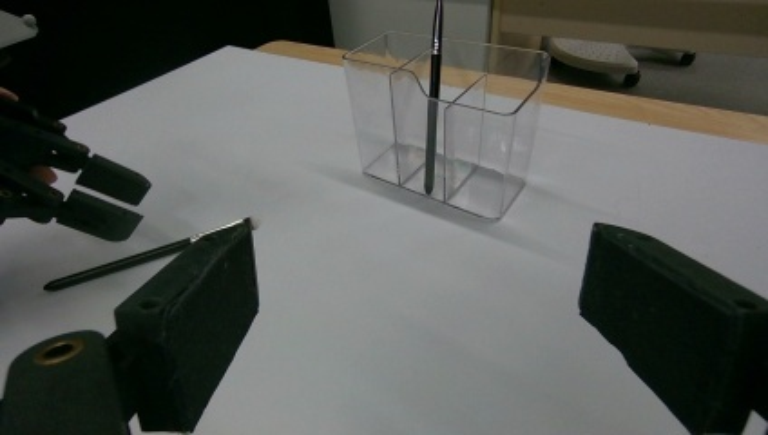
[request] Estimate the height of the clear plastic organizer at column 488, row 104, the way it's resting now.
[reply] 0.100 m
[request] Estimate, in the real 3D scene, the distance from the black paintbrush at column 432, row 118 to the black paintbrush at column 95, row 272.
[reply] 0.261 m
